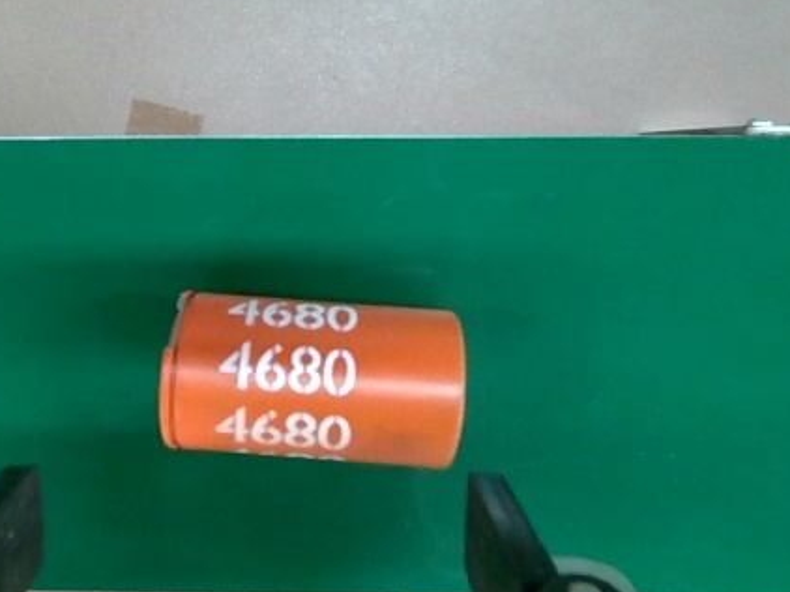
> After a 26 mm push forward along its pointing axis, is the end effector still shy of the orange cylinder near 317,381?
no
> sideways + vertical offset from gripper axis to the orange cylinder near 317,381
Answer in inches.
You'd move 0.5 in right and 0.9 in up.
